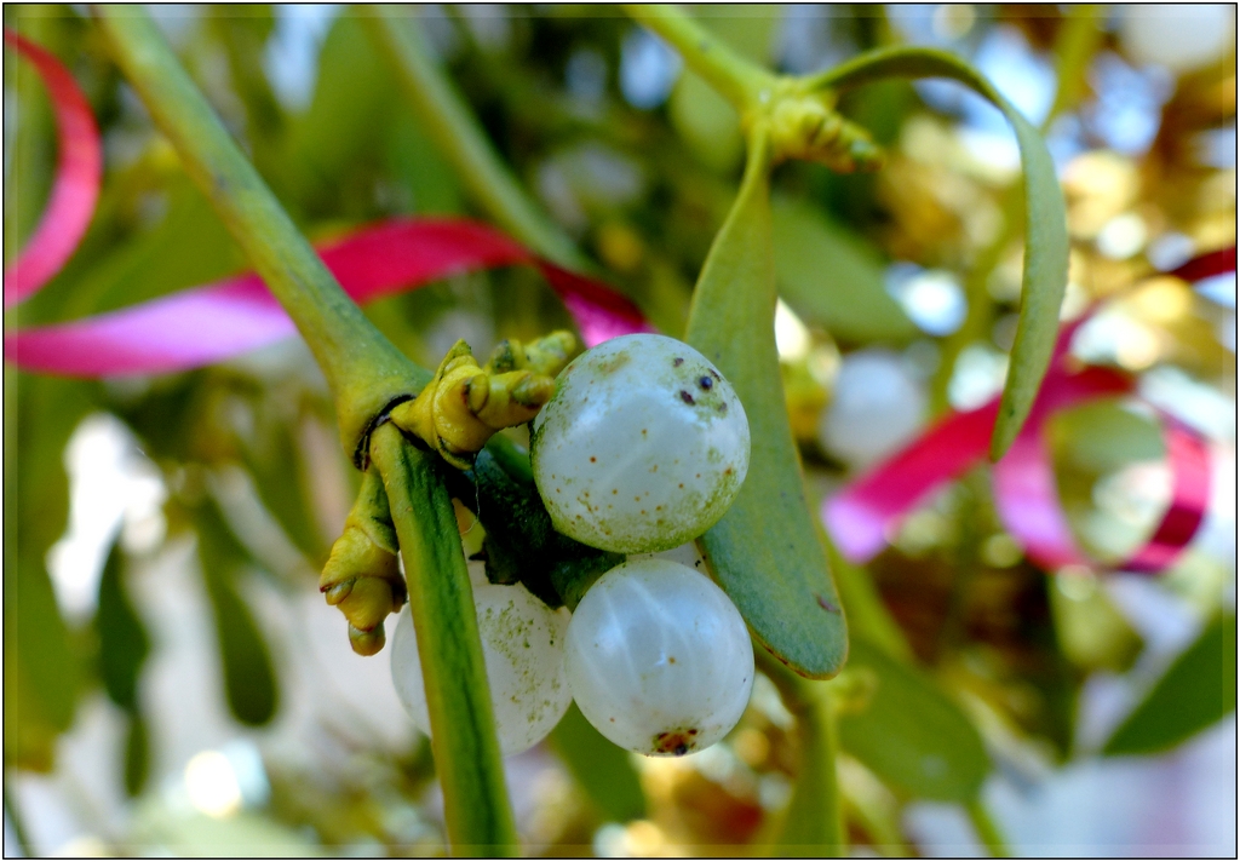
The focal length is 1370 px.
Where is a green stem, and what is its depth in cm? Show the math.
Location: (449, 650)
Edge pixels: (390, 423), (489, 855)
Span in the image = √((489 − 390)² + (855 − 423)²) = 443 px
True span ≈ 1.5 cm
Distance from the camera = focal length × true span ÷ span in the image = 1370 × 1.5 ÷ 443 = 4.6 cm
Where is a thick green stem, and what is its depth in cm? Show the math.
Location: (262, 230)
Edge pixels: (109, 6), (384, 404)
Span in the image = √((384 − 109)² + (404 − 6)²) = 484 px
True span ≈ 2.1 cm
Distance from the camera = focal length × true span ÷ span in the image = 1370 × 2.1 ÷ 484 = 5.9 cm
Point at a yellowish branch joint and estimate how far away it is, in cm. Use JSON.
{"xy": [482, 395], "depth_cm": 4.9}
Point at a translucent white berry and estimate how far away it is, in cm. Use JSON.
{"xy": [638, 444], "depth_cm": 5.0}
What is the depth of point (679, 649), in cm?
5.1
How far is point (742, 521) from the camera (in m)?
0.056
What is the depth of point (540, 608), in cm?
5.7
